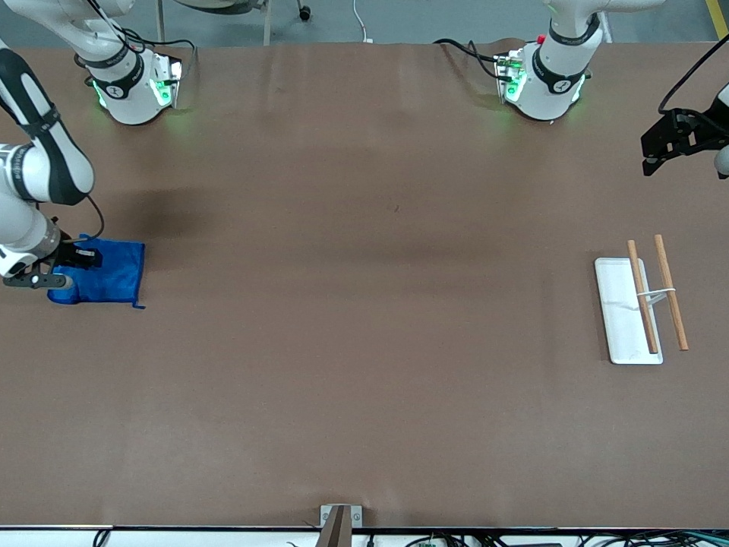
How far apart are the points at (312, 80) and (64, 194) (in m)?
0.741
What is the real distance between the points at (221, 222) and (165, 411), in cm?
45.1
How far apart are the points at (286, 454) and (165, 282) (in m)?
0.475
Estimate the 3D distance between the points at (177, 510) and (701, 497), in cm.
102.7
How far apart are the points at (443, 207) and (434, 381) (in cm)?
42.4
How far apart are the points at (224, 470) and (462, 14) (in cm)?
245.9
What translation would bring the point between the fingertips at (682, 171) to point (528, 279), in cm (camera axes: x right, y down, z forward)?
-0.6, 14.5, 49.3
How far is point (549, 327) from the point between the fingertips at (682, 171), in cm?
52.0
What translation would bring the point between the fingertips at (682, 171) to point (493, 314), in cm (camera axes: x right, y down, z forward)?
-9.2, 22.2, 47.4
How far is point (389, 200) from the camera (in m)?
1.212
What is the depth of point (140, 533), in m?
0.972
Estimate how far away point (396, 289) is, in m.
1.131
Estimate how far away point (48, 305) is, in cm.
113.6
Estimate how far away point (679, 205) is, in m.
1.192
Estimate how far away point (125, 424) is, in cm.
104.3
